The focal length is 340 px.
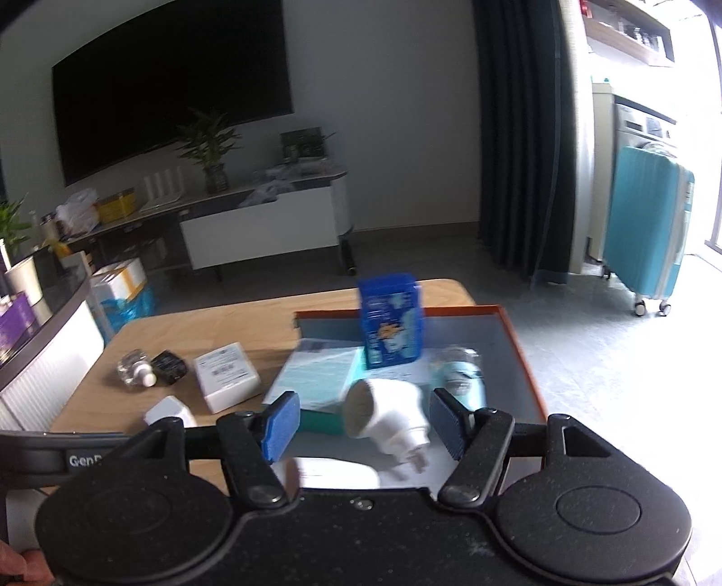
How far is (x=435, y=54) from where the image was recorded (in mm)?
1171

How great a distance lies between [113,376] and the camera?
364 mm

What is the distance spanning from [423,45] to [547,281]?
1.184 metres

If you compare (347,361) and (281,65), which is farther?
(281,65)

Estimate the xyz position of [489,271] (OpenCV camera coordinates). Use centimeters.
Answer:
(52.1, -19.6, 133.1)

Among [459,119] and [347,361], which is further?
[459,119]

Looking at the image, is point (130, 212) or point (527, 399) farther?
point (130, 212)

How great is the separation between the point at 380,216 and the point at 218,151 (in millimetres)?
826

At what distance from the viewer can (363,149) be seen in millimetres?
1415

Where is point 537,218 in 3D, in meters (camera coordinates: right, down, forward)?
(0.635, -0.365, 1.087)

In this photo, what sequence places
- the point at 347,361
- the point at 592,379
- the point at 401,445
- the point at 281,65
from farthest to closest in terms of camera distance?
the point at 281,65 → the point at 592,379 → the point at 347,361 → the point at 401,445

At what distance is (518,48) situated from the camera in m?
0.824

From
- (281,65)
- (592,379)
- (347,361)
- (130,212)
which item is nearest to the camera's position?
(347,361)

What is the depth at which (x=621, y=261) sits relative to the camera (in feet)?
3.429

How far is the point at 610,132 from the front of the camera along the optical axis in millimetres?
1000

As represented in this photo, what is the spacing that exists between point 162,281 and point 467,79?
174.2 cm

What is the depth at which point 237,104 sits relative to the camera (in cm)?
119.5

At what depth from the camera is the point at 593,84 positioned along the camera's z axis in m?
0.969

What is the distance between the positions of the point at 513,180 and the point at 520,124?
226 mm

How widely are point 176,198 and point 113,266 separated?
418 millimetres

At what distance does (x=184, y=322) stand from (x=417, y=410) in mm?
390

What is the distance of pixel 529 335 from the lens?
957mm

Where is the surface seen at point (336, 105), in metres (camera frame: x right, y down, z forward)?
(-0.122, -0.951, 1.293)
